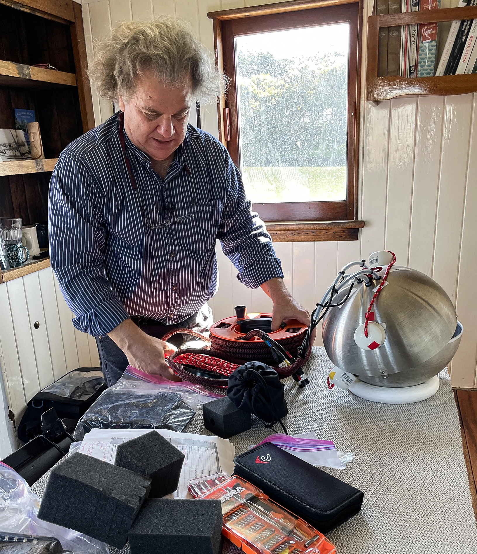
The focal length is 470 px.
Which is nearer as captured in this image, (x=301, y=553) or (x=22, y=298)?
(x=301, y=553)

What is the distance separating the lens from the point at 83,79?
2.38 meters

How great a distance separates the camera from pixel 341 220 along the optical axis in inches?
92.1

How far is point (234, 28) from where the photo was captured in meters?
2.28

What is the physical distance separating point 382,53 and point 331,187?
2.09ft

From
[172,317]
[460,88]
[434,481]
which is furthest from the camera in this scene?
[460,88]

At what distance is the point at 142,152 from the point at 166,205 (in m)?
0.16

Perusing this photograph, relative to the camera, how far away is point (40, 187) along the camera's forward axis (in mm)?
2463

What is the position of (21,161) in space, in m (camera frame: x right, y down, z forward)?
(-0.94, -0.50, 2.06)

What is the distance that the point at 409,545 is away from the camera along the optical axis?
636 mm

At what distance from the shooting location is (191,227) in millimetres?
1394

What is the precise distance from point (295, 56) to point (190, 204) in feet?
4.19

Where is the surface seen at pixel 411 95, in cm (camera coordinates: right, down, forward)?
(75, -78, 204)

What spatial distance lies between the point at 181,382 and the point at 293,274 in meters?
1.35

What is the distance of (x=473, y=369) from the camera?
2287 millimetres

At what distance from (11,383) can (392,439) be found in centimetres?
168

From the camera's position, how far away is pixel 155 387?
1.10 metres

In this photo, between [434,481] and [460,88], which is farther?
[460,88]

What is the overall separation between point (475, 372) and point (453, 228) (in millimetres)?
714

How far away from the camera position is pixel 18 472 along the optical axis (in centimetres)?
97

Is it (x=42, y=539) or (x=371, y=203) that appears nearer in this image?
(x=42, y=539)

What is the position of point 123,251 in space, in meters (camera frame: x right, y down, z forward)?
(-0.33, -0.07, 1.34)

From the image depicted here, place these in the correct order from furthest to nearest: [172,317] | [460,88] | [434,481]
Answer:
[460,88]
[172,317]
[434,481]
